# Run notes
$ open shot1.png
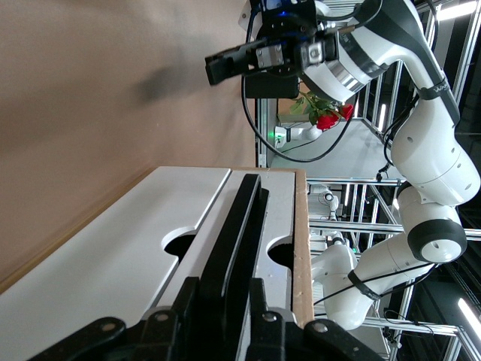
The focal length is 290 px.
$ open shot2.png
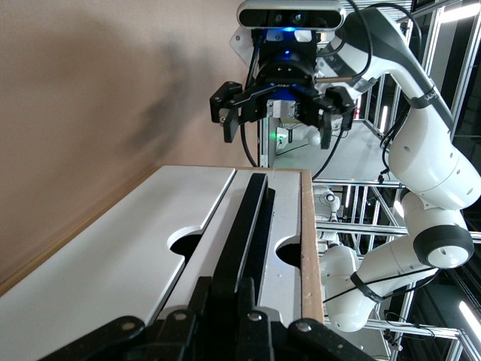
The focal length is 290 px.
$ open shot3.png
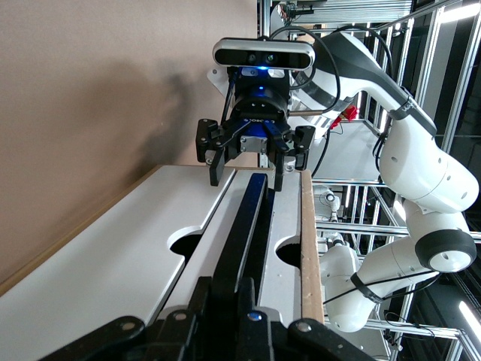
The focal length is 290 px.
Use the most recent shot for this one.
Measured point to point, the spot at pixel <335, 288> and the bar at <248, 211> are 712 mm apart.
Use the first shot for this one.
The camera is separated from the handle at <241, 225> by 200 mm.
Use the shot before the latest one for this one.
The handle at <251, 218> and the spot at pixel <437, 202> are 494 mm apart.
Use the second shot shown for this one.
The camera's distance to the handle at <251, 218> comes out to 206 mm.
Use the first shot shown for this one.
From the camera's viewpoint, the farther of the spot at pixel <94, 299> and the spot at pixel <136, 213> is the spot at pixel <136, 213>.
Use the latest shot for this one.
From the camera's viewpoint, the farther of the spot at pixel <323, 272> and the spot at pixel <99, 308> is the spot at pixel <323, 272>.
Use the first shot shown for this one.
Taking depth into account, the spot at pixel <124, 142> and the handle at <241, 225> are 205 mm apart.
